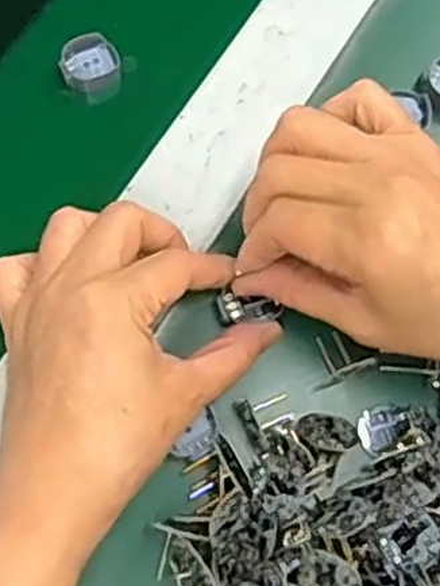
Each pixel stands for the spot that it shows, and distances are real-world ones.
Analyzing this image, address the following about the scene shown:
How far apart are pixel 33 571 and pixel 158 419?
6.8 cm

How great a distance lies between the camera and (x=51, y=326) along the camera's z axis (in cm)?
32.5

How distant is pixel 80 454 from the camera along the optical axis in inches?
12.02

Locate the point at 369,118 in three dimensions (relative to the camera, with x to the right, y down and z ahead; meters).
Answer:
(0.061, -0.072, 0.343)

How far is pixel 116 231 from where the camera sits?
13.71 inches

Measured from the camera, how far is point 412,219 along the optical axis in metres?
0.304

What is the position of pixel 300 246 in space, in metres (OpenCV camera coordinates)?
(0.031, -0.018, 0.323)

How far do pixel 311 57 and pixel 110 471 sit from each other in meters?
0.231

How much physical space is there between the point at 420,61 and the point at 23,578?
0.303m

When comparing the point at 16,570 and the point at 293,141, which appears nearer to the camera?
the point at 16,570

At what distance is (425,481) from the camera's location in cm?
33.4

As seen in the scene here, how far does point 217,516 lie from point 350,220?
126mm

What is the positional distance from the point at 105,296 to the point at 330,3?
0.213m

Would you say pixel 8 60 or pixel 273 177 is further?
pixel 8 60

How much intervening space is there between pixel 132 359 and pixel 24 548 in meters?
0.074

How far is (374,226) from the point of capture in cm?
30.2

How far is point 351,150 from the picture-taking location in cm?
33.1

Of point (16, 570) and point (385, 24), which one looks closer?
point (16, 570)

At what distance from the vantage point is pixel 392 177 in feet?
1.033

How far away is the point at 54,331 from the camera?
323mm

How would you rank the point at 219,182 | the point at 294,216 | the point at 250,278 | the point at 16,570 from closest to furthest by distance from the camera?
1. the point at 16,570
2. the point at 294,216
3. the point at 250,278
4. the point at 219,182

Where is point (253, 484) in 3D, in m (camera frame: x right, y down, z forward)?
(0.013, 0.076, 0.350)

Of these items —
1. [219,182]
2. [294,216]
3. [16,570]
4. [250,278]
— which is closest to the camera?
[16,570]
